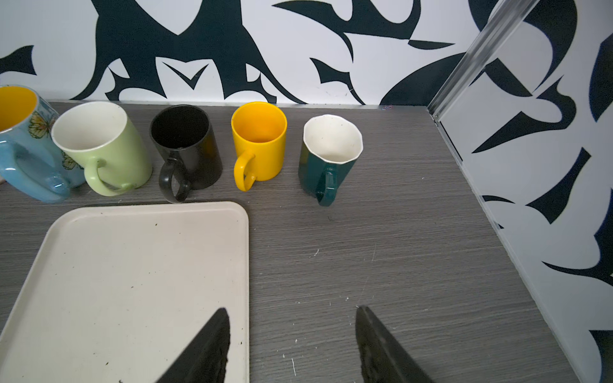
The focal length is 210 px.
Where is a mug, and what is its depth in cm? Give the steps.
Position in the image: (39, 169)
Endpoints: (42, 99), (42, 201)
Apparent size = 201 − 99 = 102 px
Physical size ≈ 12.1 cm
Distance = focal length × physical size ÷ apparent size = 210 × 12.1 ÷ 102 = 24.9 cm
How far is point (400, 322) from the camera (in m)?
0.296
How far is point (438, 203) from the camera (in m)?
0.399
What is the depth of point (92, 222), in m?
0.315
